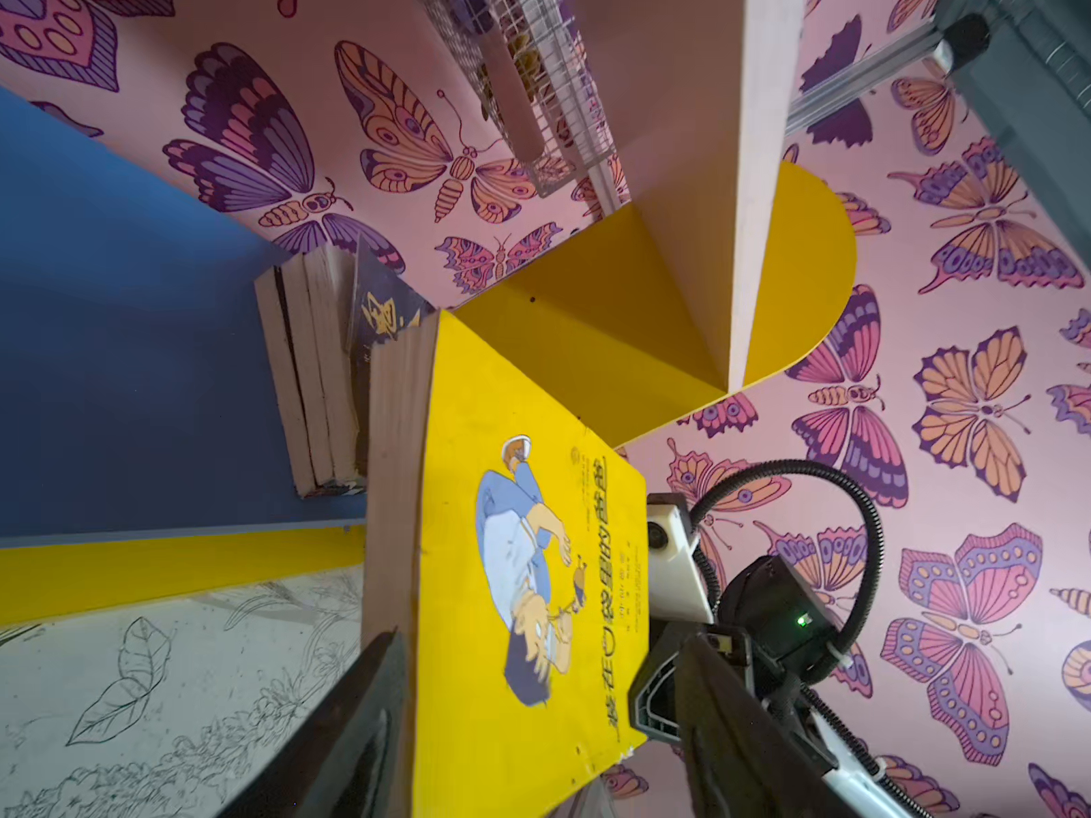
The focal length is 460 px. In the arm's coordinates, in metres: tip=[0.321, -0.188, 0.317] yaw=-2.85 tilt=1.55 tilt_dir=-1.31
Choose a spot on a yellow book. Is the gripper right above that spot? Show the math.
Yellow book: pixel (507, 504)
Where the gripper would land: below the image
Gap right in the image ~ 0.015 m
Gap up in the image ~ 0.073 m
Image right, in the arm's axes = (cos(yaw), sin(yaw)) = (cos(-2.85), sin(-2.85)) = (-0.958, -0.287)
Image up, in the arm's axes = (-sin(yaw), cos(yaw)) = (0.287, -0.958)
Move = gap right * image right + gap up * image up = 0.015 * (-0.958, -0.287) + 0.073 * (0.287, -0.958) = (0.007, -0.074) m
New position = tip + move = (0.321, -0.188) + (0.007, -0.074) = (0.328, -0.262) m
Distance to move = sqrt(0.007**2 + (-0.074)**2) = 0.074 m
Lined up (within 0.02 m)? 0.074 >= 0.02, so no
